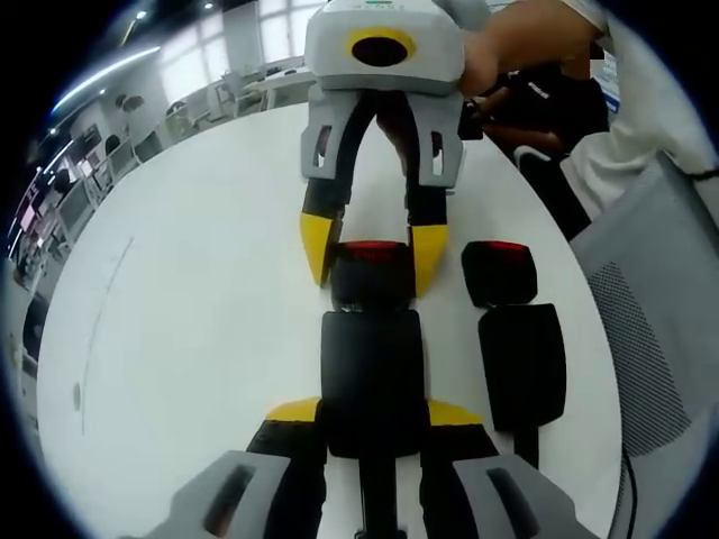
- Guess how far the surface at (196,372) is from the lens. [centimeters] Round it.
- 13 cm.
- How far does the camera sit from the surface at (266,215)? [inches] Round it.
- 8 in.
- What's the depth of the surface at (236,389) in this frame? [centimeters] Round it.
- 13 cm.
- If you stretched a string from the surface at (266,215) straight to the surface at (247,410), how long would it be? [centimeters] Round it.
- 18 cm.
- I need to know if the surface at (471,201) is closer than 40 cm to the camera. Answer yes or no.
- Yes.
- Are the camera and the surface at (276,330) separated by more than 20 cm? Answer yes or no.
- No.
